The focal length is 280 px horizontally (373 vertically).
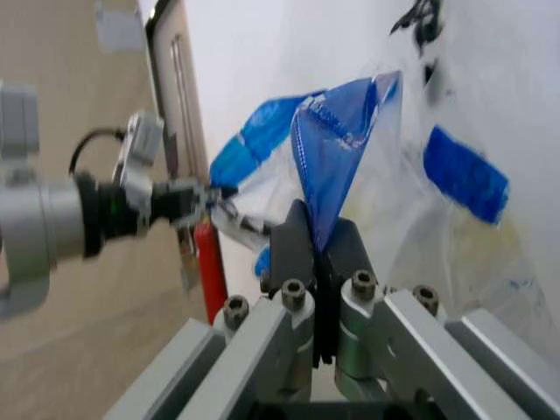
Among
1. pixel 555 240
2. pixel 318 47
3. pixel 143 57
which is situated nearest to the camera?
pixel 555 240

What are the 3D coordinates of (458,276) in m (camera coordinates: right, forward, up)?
(0.284, 0.442, -0.076)

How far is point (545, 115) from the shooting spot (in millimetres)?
354

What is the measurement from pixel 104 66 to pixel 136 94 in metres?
0.234

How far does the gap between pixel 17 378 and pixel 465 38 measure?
2.015 metres

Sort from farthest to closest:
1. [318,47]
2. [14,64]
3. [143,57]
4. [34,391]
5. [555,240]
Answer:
1. [143,57]
2. [14,64]
3. [34,391]
4. [318,47]
5. [555,240]

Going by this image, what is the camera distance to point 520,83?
368 millimetres

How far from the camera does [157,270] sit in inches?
83.24

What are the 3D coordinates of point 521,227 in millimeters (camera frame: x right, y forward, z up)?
(335, 386, -16)

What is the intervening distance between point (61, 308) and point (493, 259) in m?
2.208

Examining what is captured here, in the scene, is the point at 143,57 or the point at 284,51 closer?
the point at 284,51

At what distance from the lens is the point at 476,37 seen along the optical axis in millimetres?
394

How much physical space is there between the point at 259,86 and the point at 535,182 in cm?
58.4

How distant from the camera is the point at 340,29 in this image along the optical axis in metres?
0.549

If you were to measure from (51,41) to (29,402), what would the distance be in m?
1.572

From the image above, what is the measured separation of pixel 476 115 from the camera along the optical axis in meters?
0.406

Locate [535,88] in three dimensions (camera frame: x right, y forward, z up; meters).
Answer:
(0.328, 0.357, 0.116)

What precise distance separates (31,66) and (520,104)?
232.8cm

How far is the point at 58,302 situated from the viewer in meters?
1.770

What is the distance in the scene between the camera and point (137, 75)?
2.089 m

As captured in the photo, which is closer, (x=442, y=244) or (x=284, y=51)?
(x=442, y=244)

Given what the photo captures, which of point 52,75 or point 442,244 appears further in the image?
point 52,75

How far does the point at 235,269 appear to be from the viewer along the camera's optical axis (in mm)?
973
